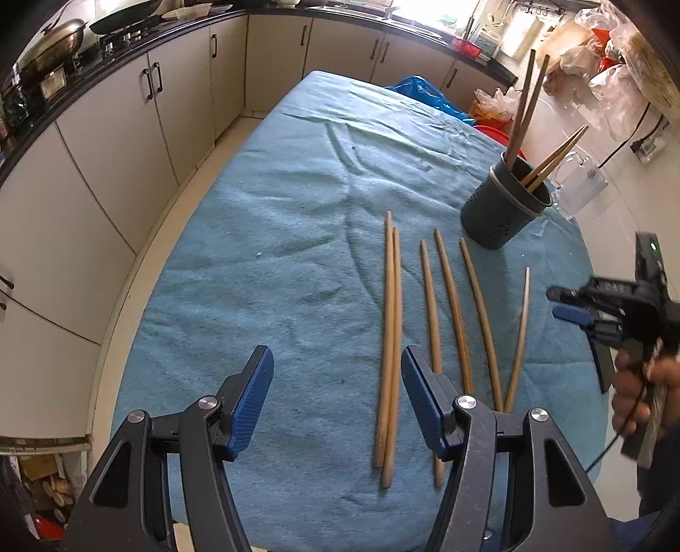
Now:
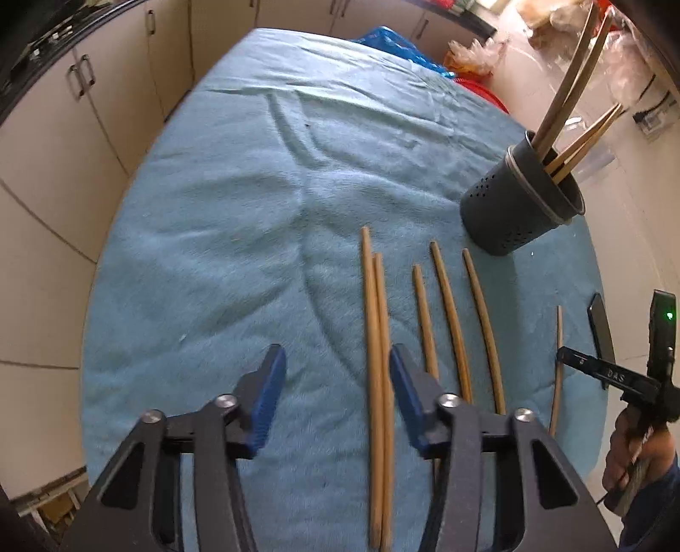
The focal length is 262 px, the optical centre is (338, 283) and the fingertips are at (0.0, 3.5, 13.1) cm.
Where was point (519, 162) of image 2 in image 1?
[497, 175]
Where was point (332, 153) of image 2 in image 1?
[369, 167]
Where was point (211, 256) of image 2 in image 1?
[285, 212]
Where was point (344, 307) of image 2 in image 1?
[371, 254]
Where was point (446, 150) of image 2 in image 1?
[453, 175]
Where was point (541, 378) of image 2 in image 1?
[532, 353]
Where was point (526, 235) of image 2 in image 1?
[507, 226]
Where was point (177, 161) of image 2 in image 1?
[261, 155]
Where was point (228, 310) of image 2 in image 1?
[294, 244]
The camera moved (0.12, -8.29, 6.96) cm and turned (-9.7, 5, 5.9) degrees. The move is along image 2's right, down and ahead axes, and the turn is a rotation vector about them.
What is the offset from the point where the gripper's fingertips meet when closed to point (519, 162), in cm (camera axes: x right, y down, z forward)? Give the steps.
Same point in image 1: (497, 175)
Lens distortion: too large to triangulate
Depth by eye ≈ 14.5 cm
Right of the camera ≈ 13.5 cm
Down from the camera ≈ -9.0 cm
Offset = (right, down, depth) - fingertips = (13.5, -9.0, 14.5) - (0.0, 3.5, 13.1) = (13.5, -12.5, 1.4) cm
Would closing now pinch that exact spot? no
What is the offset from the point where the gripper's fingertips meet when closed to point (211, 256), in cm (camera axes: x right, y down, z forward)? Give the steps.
Same point in image 1: (285, 212)
Lens distortion: small
Without the rotation = (285, 212) rotated by (9.7, -5, -5.9) degrees = (246, 167)
Parallax in y = 167 - 256 = -89 px
Pixels from centre = 167 - 283 = -116 px
Depth = (focal length × move down - pixels from centre × move ahead) / parallax = (262 × (-8.29) - (-116) × 6.96) / (-89) = (-2171.98 - (-807.36)) / (-89) = -1364.62 / (-89) = 15.3 cm
Right of the camera ≈ -8.1 cm
Down from the camera ≈ -1.7 cm
Offset = (right, down, depth) - fingertips = (-8.1, -1.7, 15.3) - (0.0, 3.5, 13.1) = (-8.1, -5.2, 2.2) cm
Would closing now pinch that exact spot? no
